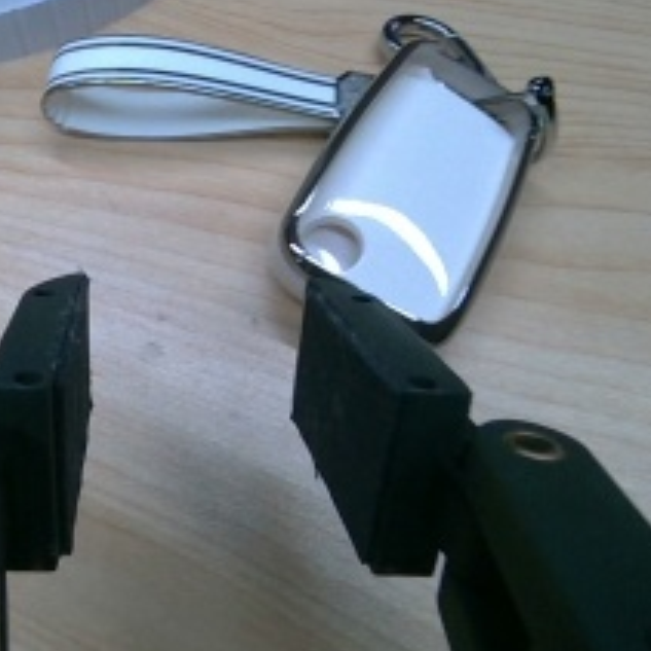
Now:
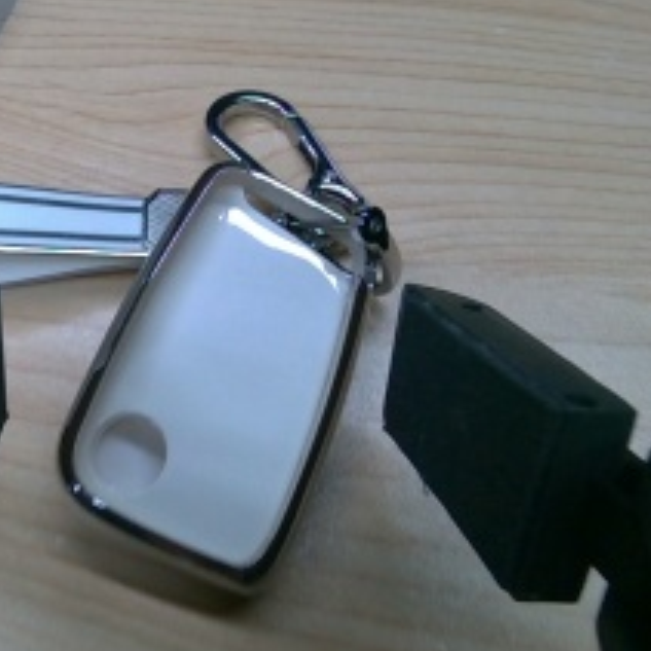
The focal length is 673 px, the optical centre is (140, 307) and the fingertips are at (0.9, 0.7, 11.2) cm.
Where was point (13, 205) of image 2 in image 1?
[236, 66]
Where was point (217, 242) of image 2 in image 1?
[407, 104]
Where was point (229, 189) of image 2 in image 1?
[419, 67]
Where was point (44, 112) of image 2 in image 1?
[236, 20]
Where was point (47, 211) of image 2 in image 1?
[263, 75]
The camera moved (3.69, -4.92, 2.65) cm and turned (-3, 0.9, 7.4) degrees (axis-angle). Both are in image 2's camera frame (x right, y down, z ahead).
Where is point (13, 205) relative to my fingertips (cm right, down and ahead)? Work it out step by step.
In image 1: (236, 66)
Lens distortion: small
With the camera's turn undone = (236, 66) rotated by (3, -0.9, -7.4) degrees = (192, 16)
Shift in y = 16 - 205 = -189 px
Pixels from centre = 16 - 307 = -291 px
Depth = (focal length · move down - pixels from centre · move ahead) / shift = (673 · (-4.92) - (-291) · 2.65) / (-189) = (-3311.16 - (-771.15)) / (-189) = -2540.01 / (-189) = 13.4 cm
Right of the camera = (x - centre x) · depth / focal length = (13 - 140) · 13.4 / 673 = -2.5 cm
Down from the camera = (y - centre y) · depth / focal length = (205 - 307) · 13.4 / 673 = -2.0 cm
Offset = (right, down, depth) - fingertips = (-2.5, -2.0, 13.4) - (0.9, 0.7, 11.2) = (-3.4, -2.7, 2.2) cm
Between the fingers? no
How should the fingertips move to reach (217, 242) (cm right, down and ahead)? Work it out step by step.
In image 1: (407, 104)
Lens distortion: small
With the camera's turn undone = (407, 104) rotated by (3, -0.9, -7.4) degrees = (369, 34)
Shift in y = 34 - 242 = -208 px
Pixels from centre = 34 - 307 = -273 px
Depth = (focal length · move down - pixels from centre · move ahead) / shift = (673 · (-4.92) - (-273) · 2.65) / (-208) = (-3311.16 - (-723.45)) / (-208) = -2587.71 / (-208) = 12.4 cm
Right of the camera = (x - centre x) · depth / focal length = (217 - 140) · 12.4 / 673 = 1.4 cm
Down from the camera = (y - centre y) · depth / focal length = (242 - 307) · 12.4 / 673 = -1.2 cm
Offset = (right, down, depth) - fingertips = (1.4, -1.2, 12.4) - (0.9, 0.7, 11.2) = (0.5, -1.9, 1.2) cm
Between the fingers? no
